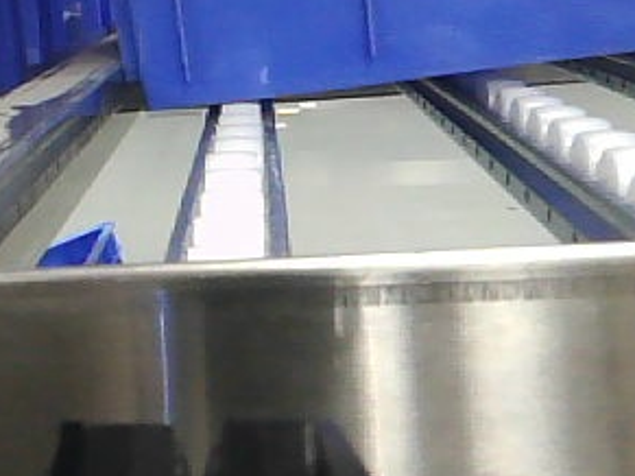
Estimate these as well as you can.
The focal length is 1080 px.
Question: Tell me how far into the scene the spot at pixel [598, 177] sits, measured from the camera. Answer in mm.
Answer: 409 millimeters

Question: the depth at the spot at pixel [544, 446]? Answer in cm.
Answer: 21.3 centimeters

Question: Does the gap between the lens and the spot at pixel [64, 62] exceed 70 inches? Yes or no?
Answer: no

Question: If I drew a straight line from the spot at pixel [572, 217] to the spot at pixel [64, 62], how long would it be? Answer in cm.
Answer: 48.6 centimeters

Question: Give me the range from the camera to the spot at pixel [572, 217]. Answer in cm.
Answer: 39.9 centimeters

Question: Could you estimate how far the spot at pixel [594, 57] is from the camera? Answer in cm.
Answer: 64.8 centimeters

